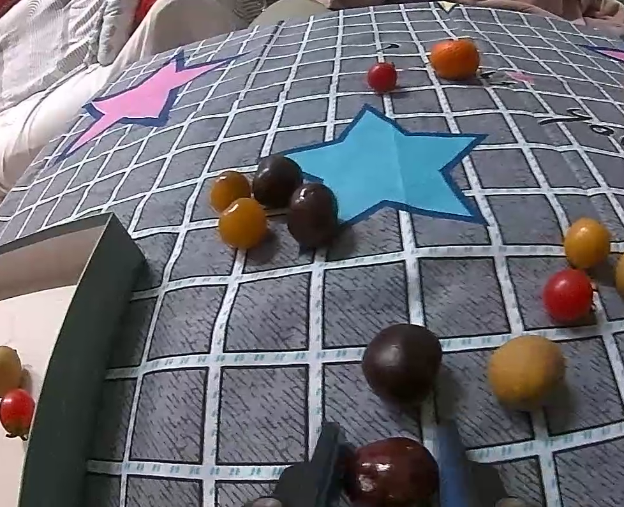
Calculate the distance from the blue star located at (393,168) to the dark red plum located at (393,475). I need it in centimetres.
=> Straight line: 16.2cm.
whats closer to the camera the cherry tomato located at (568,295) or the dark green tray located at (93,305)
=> The nearer one is the cherry tomato.
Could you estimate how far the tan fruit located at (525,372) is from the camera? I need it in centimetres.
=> Around 10.2cm.
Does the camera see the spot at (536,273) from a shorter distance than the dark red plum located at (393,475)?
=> no
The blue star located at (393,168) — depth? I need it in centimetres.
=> That's 21.1cm.
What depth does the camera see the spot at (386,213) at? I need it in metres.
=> Close to 0.186m.
